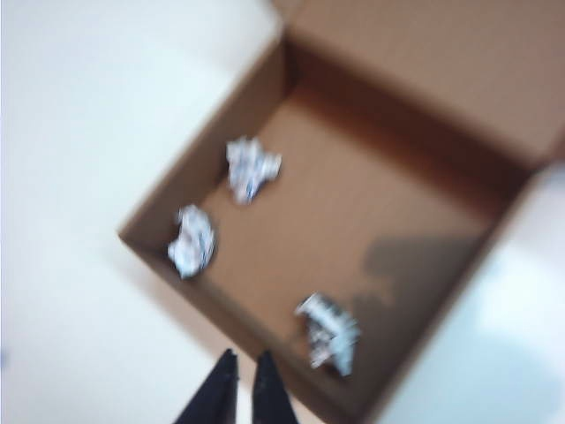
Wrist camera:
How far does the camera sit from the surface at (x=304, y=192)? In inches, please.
13.0 in
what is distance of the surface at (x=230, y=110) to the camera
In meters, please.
0.303 m
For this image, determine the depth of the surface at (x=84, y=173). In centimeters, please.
38.7 cm
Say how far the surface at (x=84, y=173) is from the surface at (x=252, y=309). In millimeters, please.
216 mm
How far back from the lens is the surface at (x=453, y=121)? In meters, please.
0.254 m
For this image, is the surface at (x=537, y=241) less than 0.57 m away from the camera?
Yep
